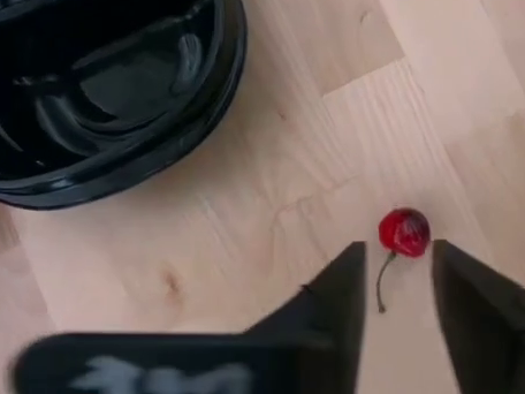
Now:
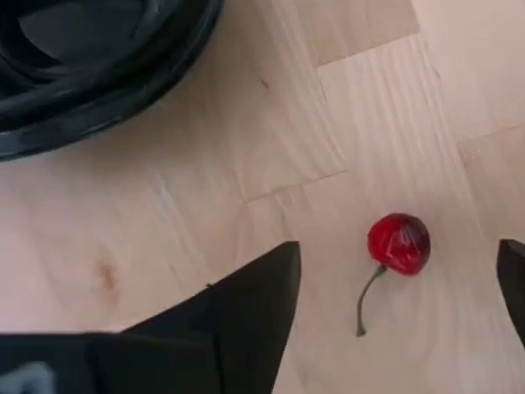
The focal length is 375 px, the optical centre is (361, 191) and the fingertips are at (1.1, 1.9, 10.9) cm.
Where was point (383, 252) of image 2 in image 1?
[392, 241]
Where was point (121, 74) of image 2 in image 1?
[173, 126]
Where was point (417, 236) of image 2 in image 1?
[417, 225]
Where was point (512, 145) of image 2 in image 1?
[491, 142]
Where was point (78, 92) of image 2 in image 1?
[140, 146]
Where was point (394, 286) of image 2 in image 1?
[404, 267]
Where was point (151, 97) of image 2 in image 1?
[196, 141]
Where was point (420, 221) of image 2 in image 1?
[420, 212]
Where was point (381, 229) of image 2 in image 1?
[388, 223]
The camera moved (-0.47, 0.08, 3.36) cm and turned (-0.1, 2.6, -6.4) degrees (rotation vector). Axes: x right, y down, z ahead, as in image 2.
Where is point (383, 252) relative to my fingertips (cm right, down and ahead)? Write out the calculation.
In image 1: (392, 241)
Lens distortion: small
Corrected for the turn = (392, 241) rotated by (0.1, -2.6, 6.4) degrees = (369, 242)
Disparity in x = 369 - 383 = -14 px
Pixels from centre = 369 - 361 = 8 px
Depth = (focal length * move right - pixels from centre * move ahead) / disparity = (375 * (-0.47) - 8 * 3.36) / (-14) = (-176.25 - 26.88) / (-14) = -203.13 / (-14) = 14.5 cm
Right of the camera = (x - centre x) * depth / focal length = (383 - 361) * 14.5 / 375 = 0.9 cm
Down from the camera = (y - centre y) * depth / focal length = (252 - 191) * 14.5 / 375 = 2.4 cm
From the fingertips = (right, down, depth) - fingertips = (0.9, 2.4, 14.5) - (1.1, 1.9, 10.9) = (-0.2, 0.5, 3.6) cm
Would the fingertips close on that exact spot? no
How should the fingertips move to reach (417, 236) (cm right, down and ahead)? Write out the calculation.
In image 1: (417, 225)
Lens distortion: small
Corrected for the turn = (417, 225) rotated by (0.1, -2.6, 6.4) degrees = (396, 229)
Disparity in x = 396 - 417 = -21 px
Pixels from centre = 396 - 361 = 35 px
Depth = (focal length * move right - pixels from centre * move ahead) / disparity = (375 * (-0.47) - 35 * 3.36) / (-21) = (-176.25 - 117.6) / (-21) = -293.85 / (-21) = 14.0 cm
Right of the camera = (x - centre x) * depth / focal length = (417 - 361) * 14.0 / 375 = 2.1 cm
Down from the camera = (y - centre y) * depth / focal length = (236 - 191) * 14.0 / 375 = 1.7 cm
From the fingertips = (right, down, depth) - fingertips = (2.1, 1.7, 14.0) - (1.1, 1.9, 10.9) = (1.0, -0.2, 3.1) cm
Would the fingertips close on that exact spot? no
